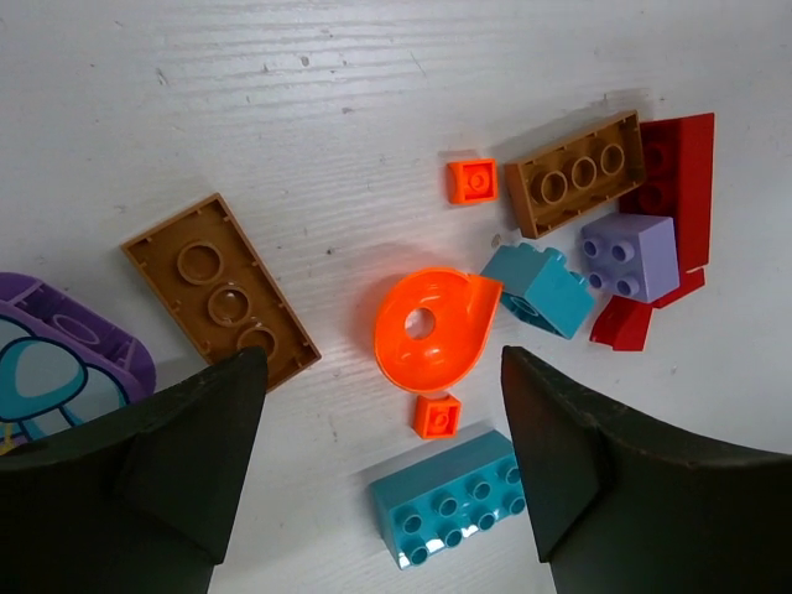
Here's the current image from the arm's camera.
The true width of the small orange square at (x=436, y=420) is 0.7 inches.
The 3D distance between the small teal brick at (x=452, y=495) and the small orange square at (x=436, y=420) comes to 1.2 inches.
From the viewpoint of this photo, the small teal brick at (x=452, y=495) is 7.6 inches away.
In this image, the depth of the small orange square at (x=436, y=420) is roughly 7.8 inches.
